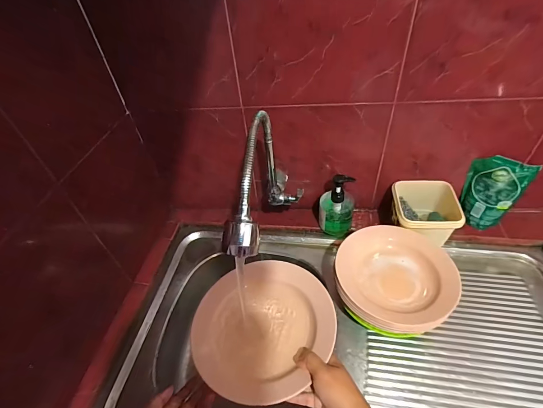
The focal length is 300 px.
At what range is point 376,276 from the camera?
0.591 metres

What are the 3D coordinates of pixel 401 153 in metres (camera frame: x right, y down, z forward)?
(0.280, -0.109, 0.643)

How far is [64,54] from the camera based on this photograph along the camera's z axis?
462 millimetres

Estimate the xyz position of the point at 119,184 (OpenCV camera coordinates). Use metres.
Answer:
(-0.327, -0.042, 0.643)

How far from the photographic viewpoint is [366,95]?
0.564 m

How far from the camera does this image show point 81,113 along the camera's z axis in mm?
518

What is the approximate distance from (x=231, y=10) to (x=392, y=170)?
46.0 cm

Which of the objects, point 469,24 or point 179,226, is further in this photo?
point 179,226

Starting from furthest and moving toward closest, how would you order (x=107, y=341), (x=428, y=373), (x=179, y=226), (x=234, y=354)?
1. (x=179, y=226)
2. (x=107, y=341)
3. (x=428, y=373)
4. (x=234, y=354)

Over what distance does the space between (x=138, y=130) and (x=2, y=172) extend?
0.307m

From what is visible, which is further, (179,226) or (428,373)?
(179,226)

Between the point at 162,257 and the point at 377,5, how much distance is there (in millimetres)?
671

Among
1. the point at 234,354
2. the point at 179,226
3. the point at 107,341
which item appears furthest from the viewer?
the point at 179,226

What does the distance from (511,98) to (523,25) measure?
0.120m

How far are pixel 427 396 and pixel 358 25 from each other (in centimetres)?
62.5

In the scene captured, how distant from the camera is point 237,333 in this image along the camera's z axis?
0.478 metres

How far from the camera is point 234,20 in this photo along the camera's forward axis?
1.639 ft

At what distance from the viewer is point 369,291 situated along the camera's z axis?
1.857 ft

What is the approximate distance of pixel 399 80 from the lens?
0.541 metres

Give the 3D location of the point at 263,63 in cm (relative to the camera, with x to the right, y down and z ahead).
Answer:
(-1.4, -25.1, 53.5)

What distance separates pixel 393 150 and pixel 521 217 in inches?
18.34

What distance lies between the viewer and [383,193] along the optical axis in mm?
728
